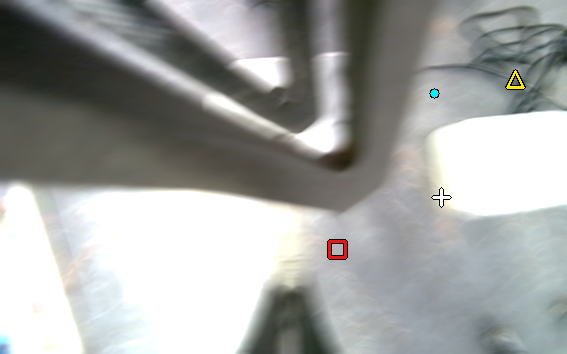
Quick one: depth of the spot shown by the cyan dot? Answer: 6.8 in
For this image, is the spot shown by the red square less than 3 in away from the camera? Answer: No
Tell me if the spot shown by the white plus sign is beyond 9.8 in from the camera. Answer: No
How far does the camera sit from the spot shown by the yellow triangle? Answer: 7.1 in
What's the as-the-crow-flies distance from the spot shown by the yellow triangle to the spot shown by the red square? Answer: 8.6 in
